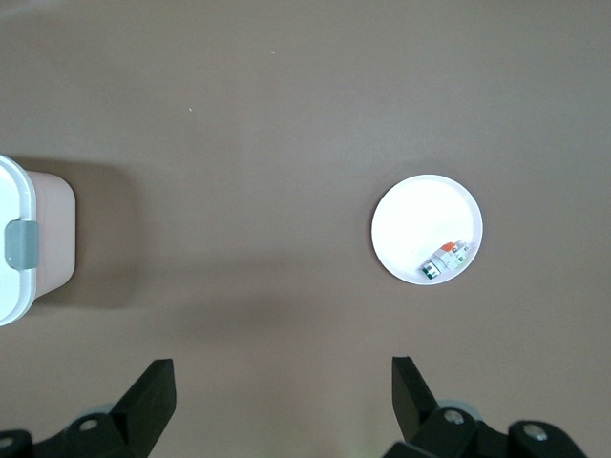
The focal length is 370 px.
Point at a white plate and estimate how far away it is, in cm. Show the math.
Pixel: (427, 212)
Edges: (387, 269), (466, 190)
Span in the image = sqrt((466 - 387)**2 + (269 - 190)**2) = 112 px
Physical span ~ 18.5 cm
Depth = focal length * physical span / span in the image = 370 * 18.5 / 112 = 61.1 cm
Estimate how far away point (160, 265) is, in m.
0.644
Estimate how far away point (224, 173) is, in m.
0.626
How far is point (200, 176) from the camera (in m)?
0.628
